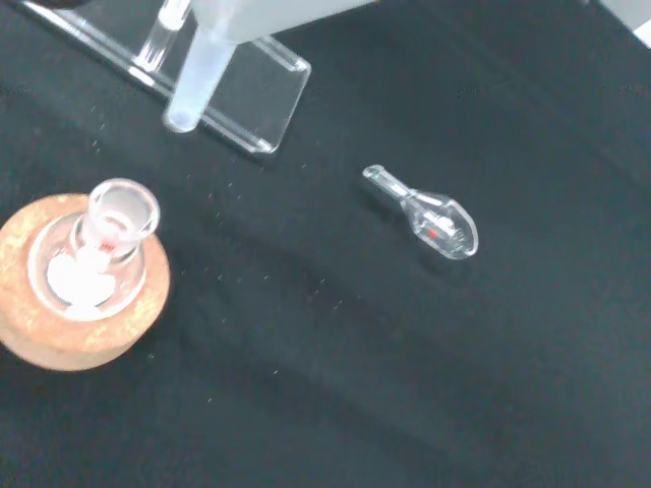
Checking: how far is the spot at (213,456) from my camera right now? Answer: 12.5 in
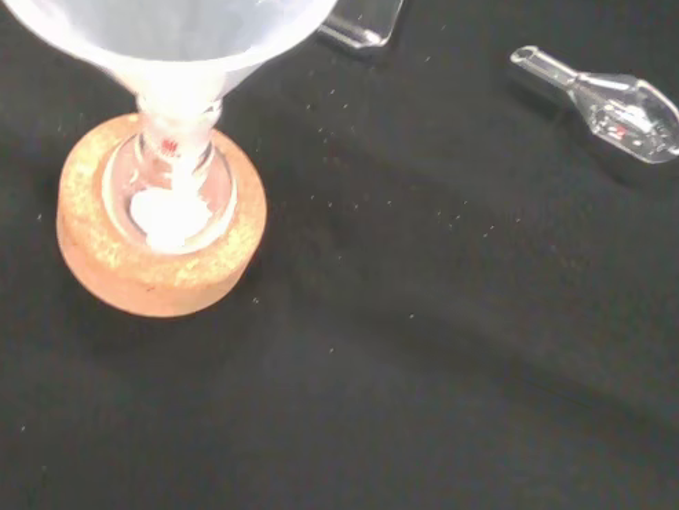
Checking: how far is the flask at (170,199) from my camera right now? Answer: 12.3 in
